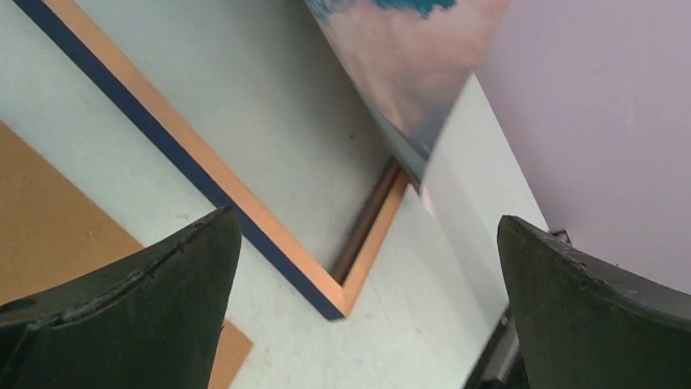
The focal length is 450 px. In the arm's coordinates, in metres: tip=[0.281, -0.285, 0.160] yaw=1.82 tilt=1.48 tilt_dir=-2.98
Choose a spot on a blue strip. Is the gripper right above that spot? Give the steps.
Blue strip: pixel (39, 13)
Where the gripper would land: (162, 313)
Gap right in the image ≈ -0.107 m
Gap up in the image ≈ 0.134 m
Image right, in the arm's axes = (cos(yaw), sin(yaw)) = (cos(1.82), sin(1.82)) = (-0.247, 0.969)
Image up, in the arm's axes = (-sin(yaw), cos(yaw)) = (-0.969, -0.247)
Move = gap right × image right + gap up × image up = -0.107 × (-0.247, 0.969) + 0.134 × (-0.969, -0.247) = (-0.103, -0.137) m
New position = tip + move = (0.281, -0.285) + (-0.103, -0.137) = (0.178, -0.422) m
Distance to move = √((-0.103)² + (-0.137)²) = 0.171 m
Lined up (within 0.02 m)? 0.171 ≥ 0.02, so no
